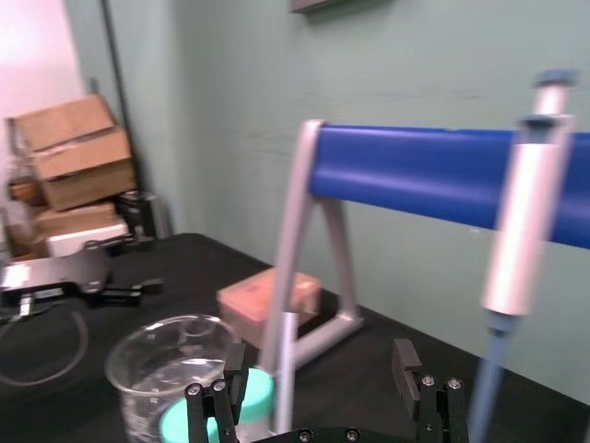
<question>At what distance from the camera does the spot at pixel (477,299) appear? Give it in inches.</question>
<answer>27.1in</answer>
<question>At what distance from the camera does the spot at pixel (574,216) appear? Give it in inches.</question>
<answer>8.6in</answer>
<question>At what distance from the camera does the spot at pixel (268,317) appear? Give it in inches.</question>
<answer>15.2in</answer>
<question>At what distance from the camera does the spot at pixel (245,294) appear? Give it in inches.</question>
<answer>19.0in</answer>
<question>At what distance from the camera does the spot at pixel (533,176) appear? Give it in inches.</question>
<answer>8.1in</answer>
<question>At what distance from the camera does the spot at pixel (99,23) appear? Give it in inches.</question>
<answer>69.3in</answer>
